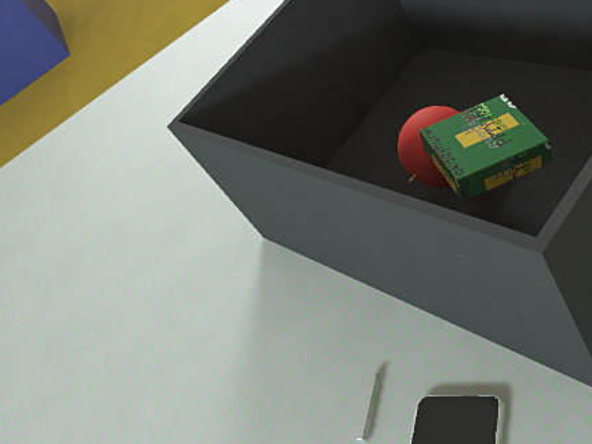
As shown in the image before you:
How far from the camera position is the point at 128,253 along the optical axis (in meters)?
0.915

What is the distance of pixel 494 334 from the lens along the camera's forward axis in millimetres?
571

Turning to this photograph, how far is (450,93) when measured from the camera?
31.47 inches

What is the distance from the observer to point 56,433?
78.1 cm

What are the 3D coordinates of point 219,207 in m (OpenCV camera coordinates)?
(-0.087, -0.017, 0.883)

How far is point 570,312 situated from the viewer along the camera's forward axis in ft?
1.469

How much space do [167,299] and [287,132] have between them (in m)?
0.219

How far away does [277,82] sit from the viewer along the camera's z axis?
0.757 m

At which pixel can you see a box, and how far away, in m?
(485, 147), 0.569 m

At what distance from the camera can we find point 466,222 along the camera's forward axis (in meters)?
0.450

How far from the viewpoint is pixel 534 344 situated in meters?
0.532

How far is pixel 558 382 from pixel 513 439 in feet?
0.173

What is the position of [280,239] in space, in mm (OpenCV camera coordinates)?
(-15, 17, 768)
